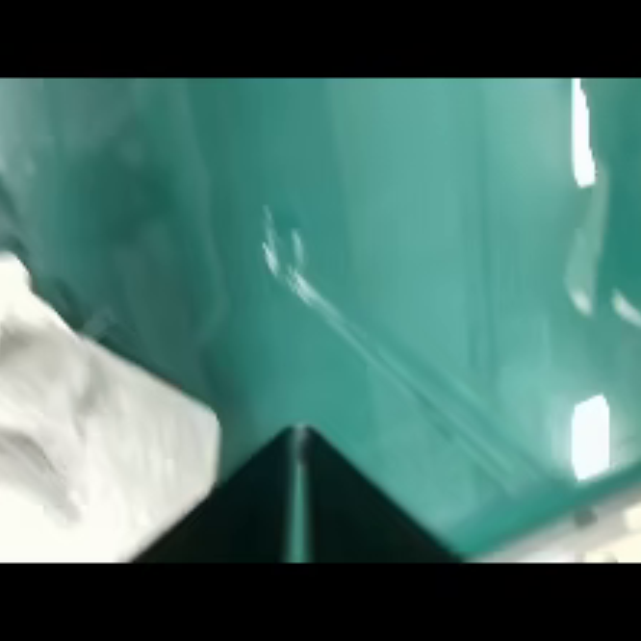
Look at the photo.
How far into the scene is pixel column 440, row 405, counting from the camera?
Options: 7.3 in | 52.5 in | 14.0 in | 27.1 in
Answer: 14.0 in
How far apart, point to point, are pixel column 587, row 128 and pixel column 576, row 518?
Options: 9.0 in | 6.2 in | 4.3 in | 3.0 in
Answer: 9.0 in
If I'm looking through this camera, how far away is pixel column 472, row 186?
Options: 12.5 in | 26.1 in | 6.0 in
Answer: 12.5 in
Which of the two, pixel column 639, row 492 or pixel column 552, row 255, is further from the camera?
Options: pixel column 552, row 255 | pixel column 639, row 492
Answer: pixel column 639, row 492
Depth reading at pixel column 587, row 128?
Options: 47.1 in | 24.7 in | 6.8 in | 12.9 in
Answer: 12.9 in
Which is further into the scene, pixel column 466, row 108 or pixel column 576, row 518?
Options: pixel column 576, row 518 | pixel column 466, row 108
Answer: pixel column 576, row 518
